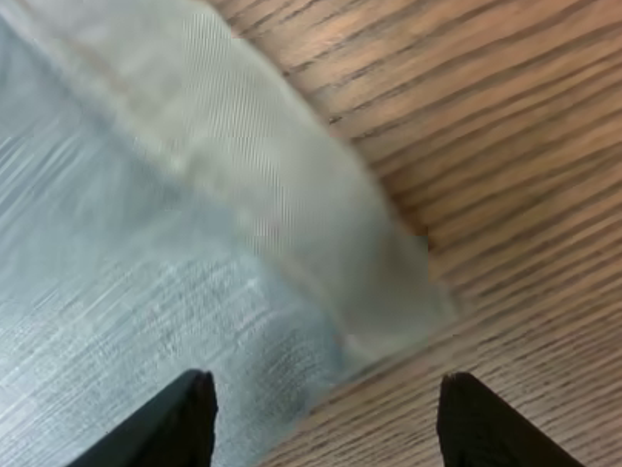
Pick the farther one: the point at (x=2, y=63) or the point at (x=150, y=450). Tell me briefly. -> Farther: the point at (x=2, y=63)
Using depth, how far is the point at (x=247, y=344) from the point at (x=2, y=63) in cm? No need to be exact. Tell me briefly. -> roughly 11 cm
what depth is the point at (x=31, y=153) at
Answer in cm. No need to be exact. Tell me briefly. -> I'd say 15 cm.
Report the depth value at the point at (x=247, y=344). Answer in cm. No need to be exact. Tell me briefly. -> 16 cm, roughly.
the depth at the point at (x=240, y=102) in cm? No need to be exact. Tell me briefly. -> About 15 cm from the camera.
From this vantage point, how far off is the point at (x=267, y=339) in cm? No need to be exact. Tell me briefly. -> 16 cm from the camera.
